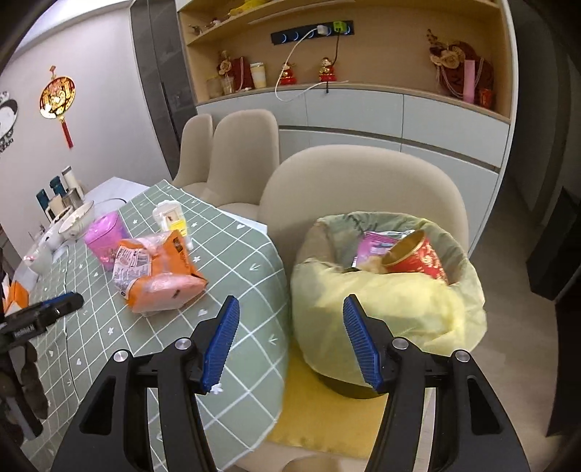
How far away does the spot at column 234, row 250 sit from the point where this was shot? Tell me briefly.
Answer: 35.7 centimeters, roughly.
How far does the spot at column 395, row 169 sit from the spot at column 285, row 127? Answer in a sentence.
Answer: I'd say 82.5 centimeters.
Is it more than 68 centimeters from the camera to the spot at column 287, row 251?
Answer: No
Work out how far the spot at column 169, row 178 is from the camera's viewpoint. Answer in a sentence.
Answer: It's 205.3 centimeters away.
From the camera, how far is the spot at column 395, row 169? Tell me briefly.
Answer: Close to 31.8 centimeters.
